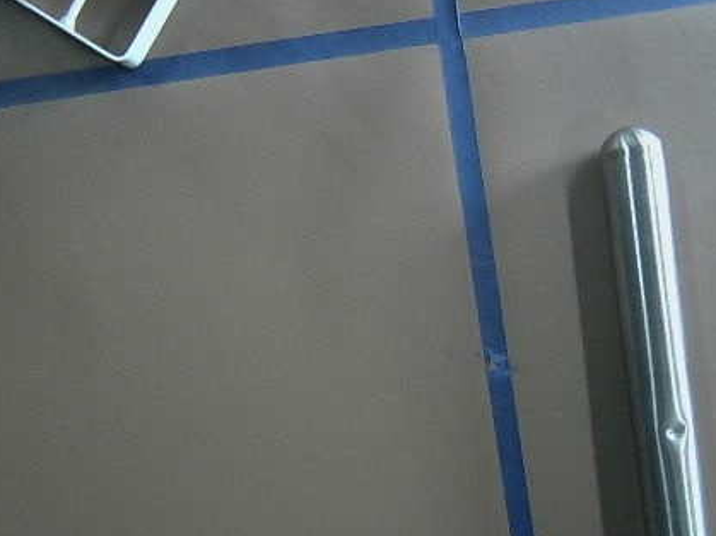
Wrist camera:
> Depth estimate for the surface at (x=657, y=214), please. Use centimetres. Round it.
Roughly 30cm.
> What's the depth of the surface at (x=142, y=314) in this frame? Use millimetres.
About 324mm.
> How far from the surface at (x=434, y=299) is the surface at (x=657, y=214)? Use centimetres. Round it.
It comes to 9cm.
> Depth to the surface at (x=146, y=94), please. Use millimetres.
Looks like 320mm.
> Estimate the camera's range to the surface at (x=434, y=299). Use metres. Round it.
The surface at (x=434, y=299) sits about 0.32m away.
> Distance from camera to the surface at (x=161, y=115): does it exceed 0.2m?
yes
